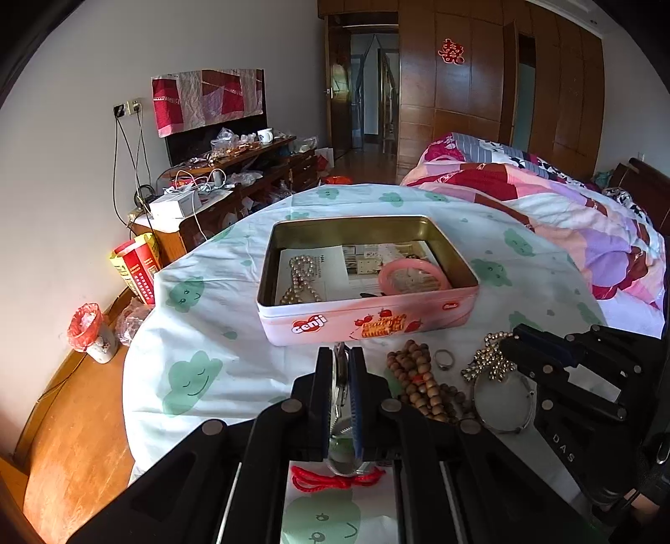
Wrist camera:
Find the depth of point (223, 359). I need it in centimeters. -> 19.5 cm
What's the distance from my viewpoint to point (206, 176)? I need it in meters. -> 1.106 m
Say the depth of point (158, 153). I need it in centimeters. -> 102.0 cm
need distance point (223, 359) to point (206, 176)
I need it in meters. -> 1.248 m
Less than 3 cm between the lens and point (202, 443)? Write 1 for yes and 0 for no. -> 0
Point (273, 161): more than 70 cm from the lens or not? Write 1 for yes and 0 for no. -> 1
